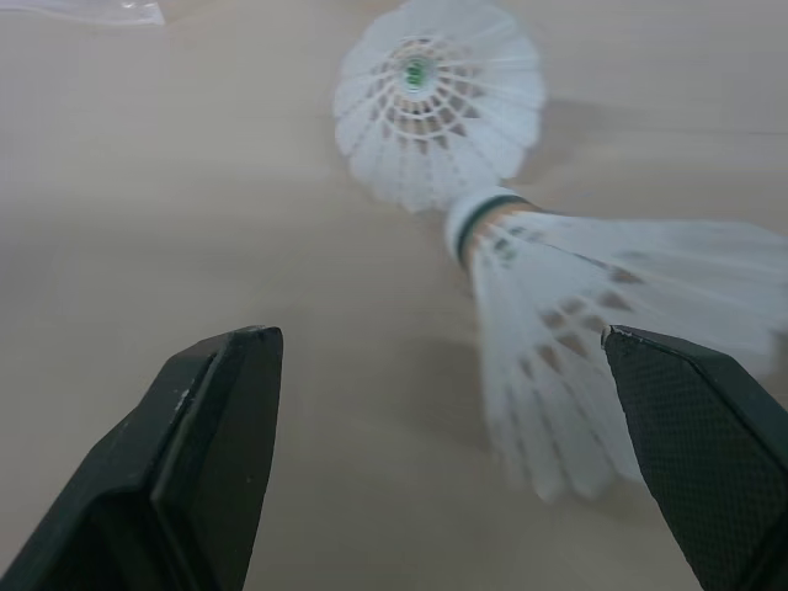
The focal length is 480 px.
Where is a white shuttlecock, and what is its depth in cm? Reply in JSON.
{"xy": [438, 99], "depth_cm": 17.3}
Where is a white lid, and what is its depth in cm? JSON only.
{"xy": [466, 206], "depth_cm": 14.2}
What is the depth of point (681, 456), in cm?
7.4
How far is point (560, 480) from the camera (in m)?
0.10
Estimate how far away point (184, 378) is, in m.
0.07
